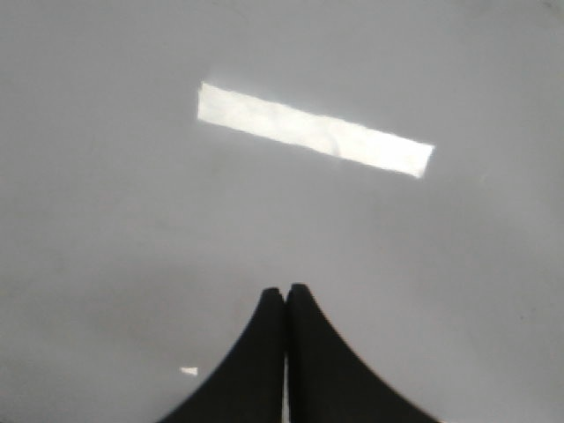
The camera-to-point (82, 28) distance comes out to 21.9 centimetres.
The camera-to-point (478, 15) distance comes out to 24.9 centimetres.
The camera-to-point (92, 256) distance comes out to 18.7 centimetres.
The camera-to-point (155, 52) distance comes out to 21.9 centimetres.
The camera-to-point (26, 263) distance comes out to 18.4 centimetres.
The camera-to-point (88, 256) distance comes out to 18.7 centimetres.
